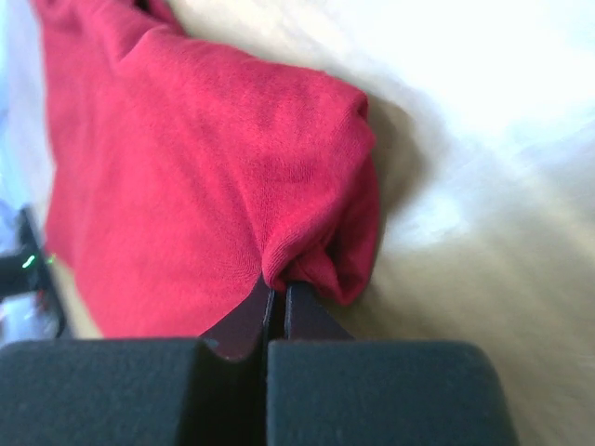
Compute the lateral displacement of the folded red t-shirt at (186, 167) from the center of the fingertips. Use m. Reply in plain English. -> Maybe 0.047 meters left.
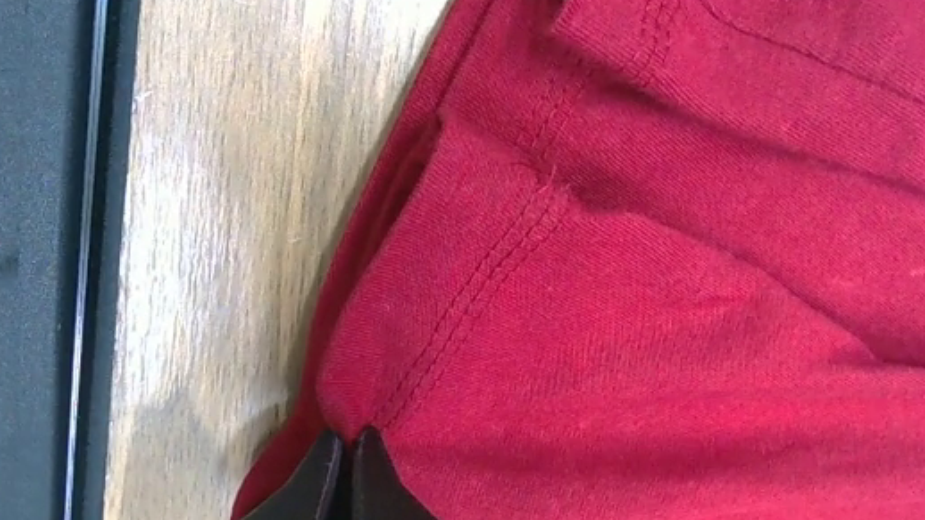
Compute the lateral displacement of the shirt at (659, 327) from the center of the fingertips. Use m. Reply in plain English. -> Maybe 0.070 meters right.
